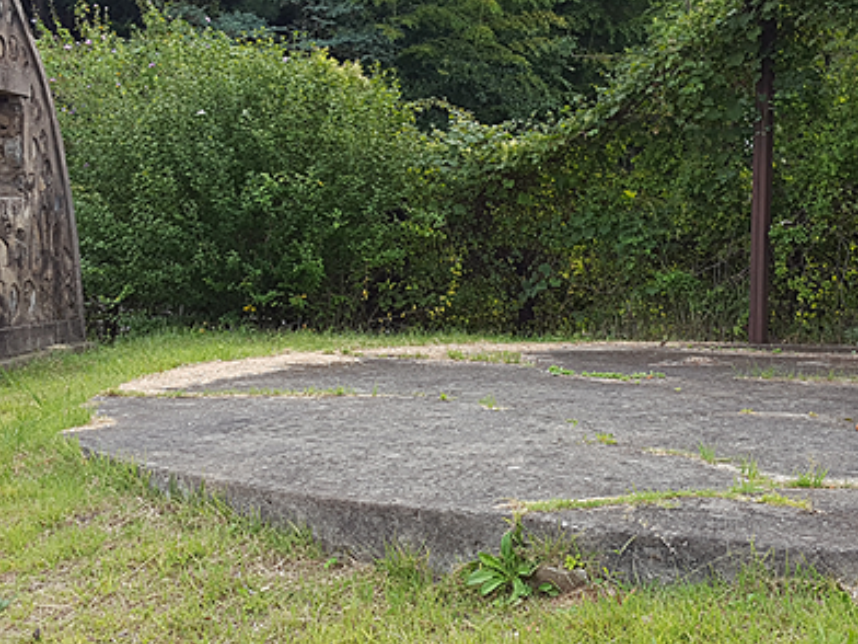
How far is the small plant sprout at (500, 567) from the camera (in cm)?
301.4
